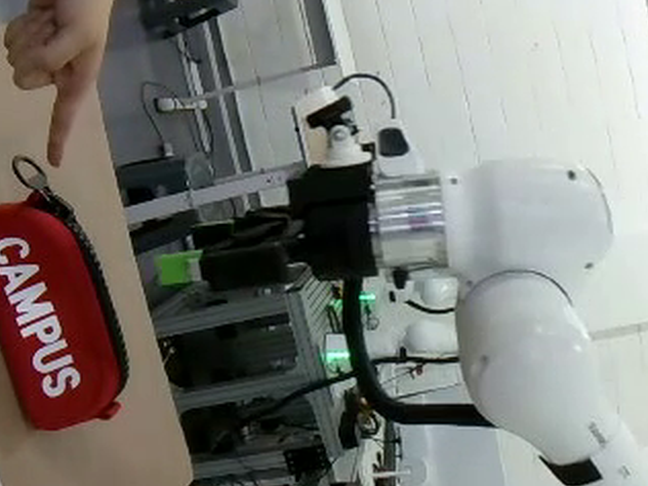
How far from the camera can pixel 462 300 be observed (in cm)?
56.1

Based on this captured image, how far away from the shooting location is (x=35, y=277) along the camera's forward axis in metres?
0.634

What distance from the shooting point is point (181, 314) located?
2.651 m

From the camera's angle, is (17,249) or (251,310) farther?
(251,310)

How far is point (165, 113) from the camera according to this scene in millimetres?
3499

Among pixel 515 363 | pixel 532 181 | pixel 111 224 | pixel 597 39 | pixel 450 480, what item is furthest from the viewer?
pixel 597 39

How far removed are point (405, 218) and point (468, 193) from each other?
0.164 feet

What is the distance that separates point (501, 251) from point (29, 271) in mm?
404

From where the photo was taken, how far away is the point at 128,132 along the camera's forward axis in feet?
10.346

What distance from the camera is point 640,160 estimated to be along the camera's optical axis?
3959 millimetres

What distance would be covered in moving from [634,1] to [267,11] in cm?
206.4

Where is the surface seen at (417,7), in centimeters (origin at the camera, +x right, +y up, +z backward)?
(50.2, 133.9, -405.3)

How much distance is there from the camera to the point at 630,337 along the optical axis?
13.603 feet

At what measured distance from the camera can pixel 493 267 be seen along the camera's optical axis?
0.546 m

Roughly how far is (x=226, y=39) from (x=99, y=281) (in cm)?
381.9

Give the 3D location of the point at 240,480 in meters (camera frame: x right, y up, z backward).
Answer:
(-0.330, -0.904, -2.750)

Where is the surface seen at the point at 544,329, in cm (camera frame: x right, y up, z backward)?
(15.3, -5.8, -49.9)

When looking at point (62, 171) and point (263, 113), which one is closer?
point (62, 171)

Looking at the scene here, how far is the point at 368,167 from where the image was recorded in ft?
1.830

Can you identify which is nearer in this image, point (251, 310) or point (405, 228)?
point (405, 228)

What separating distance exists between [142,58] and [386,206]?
314.5 centimetres

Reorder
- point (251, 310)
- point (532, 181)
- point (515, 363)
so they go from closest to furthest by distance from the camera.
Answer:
point (515, 363), point (532, 181), point (251, 310)

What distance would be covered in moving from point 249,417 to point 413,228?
7.563ft
